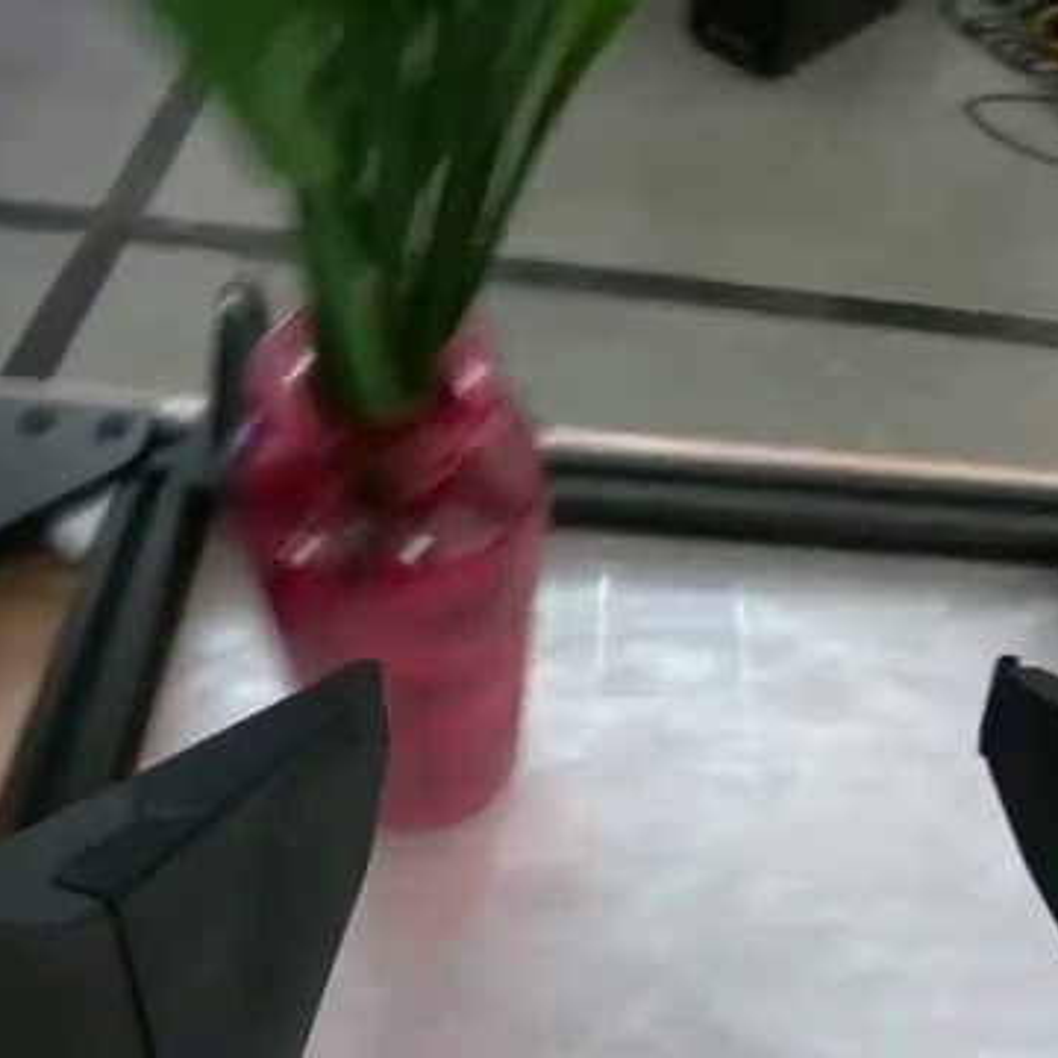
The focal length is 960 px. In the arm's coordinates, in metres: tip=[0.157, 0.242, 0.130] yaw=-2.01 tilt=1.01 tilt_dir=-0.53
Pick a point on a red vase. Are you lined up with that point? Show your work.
Red vase: pixel (389, 515)
Spot straight below the gripper: (572, 978)
Offset right in the picture ≈ -0.040 m
Offset up in the picture ≈ 0.035 m
Picture right, in the arm's axes = (cos(yaw), sin(yaw)) = (cos(-2.01), sin(-2.01)) = (-0.425, -0.905)
Picture up, in the arm's axes = (-sin(yaw), cos(yaw)) = (0.905, -0.425)
Move = offset right × picture right + offset up × picture up = -0.040 × (-0.425, -0.905) + 0.035 × (0.905, -0.425) = (0.049, 0.021) m
Target = tip + move = (0.157, 0.242) + (0.049, 0.021) = (0.206, 0.263) m
Length of the move = √(0.049² + 0.021²) = 0.053 m
Lined up (within 0.02 m)? 0.053 ≥ 0.02, so no
